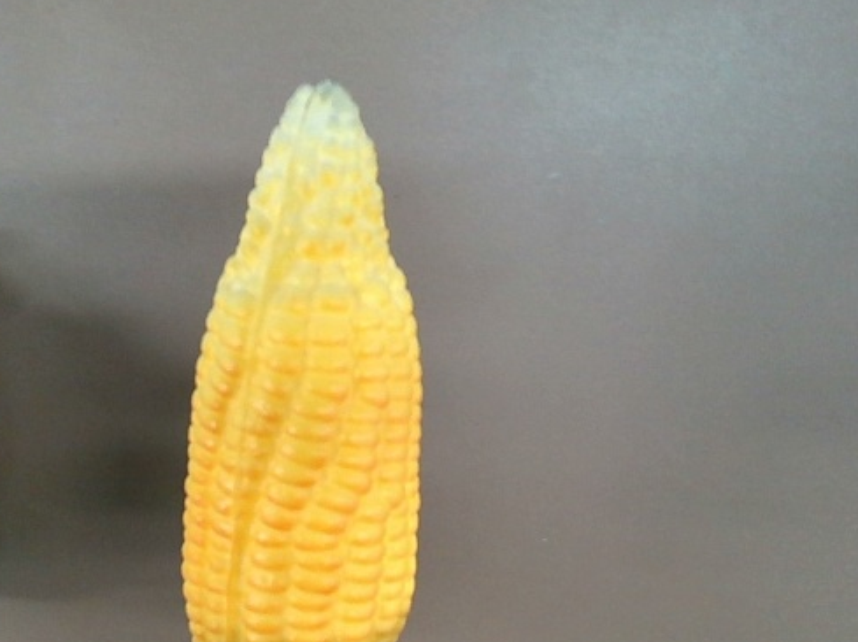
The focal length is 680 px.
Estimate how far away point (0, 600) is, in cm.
49.3
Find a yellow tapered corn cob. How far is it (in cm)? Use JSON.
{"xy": [306, 416], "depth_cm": 10.9}
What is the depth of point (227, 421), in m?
0.115
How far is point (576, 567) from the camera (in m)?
0.428
